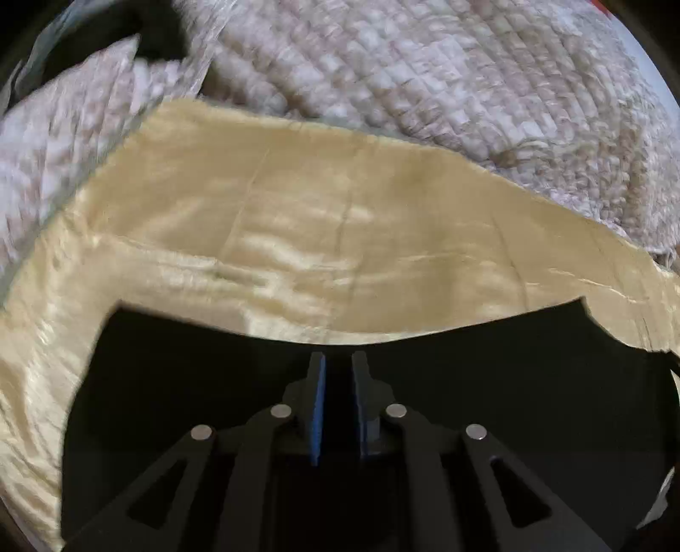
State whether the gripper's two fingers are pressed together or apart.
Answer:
The gripper's two fingers are apart, with a gap between them.
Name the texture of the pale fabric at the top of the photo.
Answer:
Quilted, in a diamond-like grid
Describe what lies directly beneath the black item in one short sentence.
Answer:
The black item is in front of a shiny gold fabric.
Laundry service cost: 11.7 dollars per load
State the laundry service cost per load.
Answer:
11.7 dollars
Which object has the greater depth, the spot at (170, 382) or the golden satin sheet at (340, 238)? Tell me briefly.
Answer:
That's the golden satin sheet.
